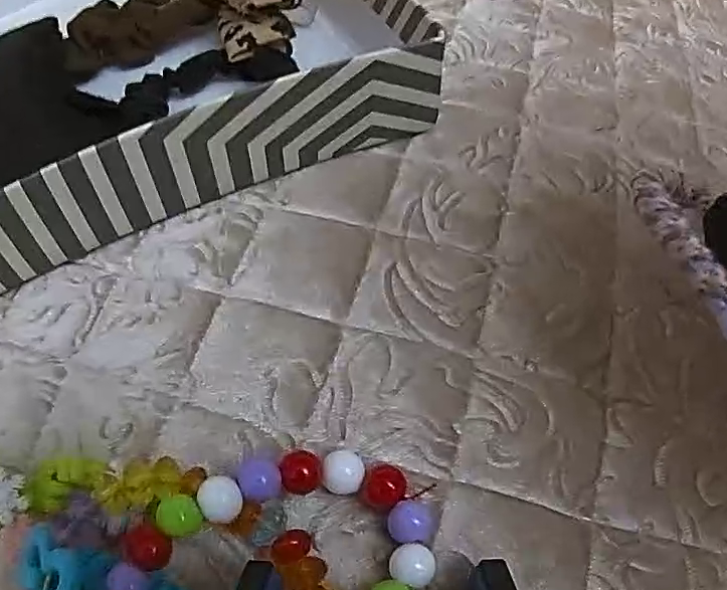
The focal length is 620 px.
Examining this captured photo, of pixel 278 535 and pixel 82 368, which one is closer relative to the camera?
pixel 278 535

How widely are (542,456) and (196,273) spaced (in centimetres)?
10.5

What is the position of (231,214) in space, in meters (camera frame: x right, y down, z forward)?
(-0.039, -0.025, 0.183)

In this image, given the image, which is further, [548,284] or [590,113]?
[590,113]

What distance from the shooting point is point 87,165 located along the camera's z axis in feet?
0.493

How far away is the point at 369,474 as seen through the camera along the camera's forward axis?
12.7 cm

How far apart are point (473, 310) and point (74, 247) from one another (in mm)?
117

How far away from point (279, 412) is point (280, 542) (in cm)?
3.4

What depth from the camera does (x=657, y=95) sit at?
0.220 m

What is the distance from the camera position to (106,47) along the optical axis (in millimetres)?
222

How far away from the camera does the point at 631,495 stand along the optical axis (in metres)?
0.126

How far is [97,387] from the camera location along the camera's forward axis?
151mm

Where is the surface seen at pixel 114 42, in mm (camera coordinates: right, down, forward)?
(-99, -106, 222)

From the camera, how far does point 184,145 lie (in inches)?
6.36

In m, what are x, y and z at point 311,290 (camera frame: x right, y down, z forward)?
(-0.014, -0.001, 0.165)

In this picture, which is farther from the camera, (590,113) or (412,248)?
(590,113)

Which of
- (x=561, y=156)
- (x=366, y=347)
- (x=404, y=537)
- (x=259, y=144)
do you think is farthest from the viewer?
(x=561, y=156)

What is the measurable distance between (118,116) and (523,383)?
14.1cm

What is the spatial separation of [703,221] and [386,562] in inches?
4.30

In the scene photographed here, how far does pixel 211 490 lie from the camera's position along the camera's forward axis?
11.6 centimetres

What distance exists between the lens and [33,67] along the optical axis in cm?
18.2

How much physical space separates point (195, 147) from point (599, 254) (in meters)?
0.117

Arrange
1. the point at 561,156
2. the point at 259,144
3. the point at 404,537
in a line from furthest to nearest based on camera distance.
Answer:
the point at 561,156, the point at 259,144, the point at 404,537
